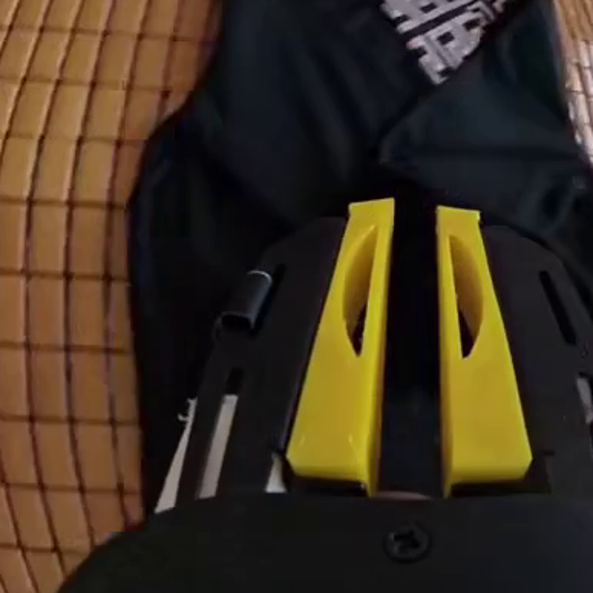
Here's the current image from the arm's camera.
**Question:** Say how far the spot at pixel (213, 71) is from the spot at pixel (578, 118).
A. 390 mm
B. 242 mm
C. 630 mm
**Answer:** A

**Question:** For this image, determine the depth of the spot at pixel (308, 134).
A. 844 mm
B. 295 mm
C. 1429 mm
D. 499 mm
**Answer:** B

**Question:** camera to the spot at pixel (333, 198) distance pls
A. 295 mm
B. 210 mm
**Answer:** A

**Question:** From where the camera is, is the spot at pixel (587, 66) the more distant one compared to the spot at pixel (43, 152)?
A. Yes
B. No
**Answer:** A

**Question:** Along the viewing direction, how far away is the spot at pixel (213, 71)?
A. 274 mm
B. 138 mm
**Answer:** A

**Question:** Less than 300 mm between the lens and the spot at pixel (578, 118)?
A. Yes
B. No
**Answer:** B

